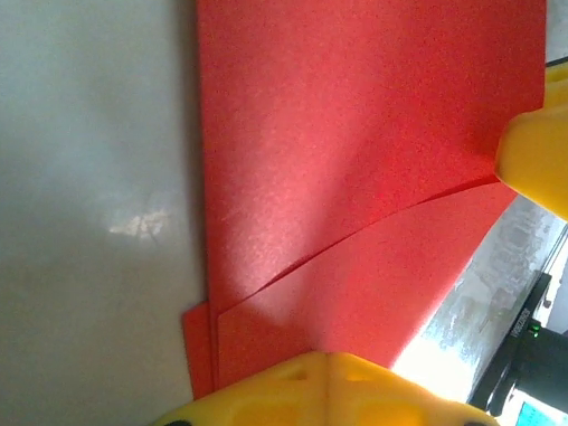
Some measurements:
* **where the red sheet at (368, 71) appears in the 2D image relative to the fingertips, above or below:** above
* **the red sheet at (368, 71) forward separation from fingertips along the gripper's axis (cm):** 1
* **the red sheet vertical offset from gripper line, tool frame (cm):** 6 up
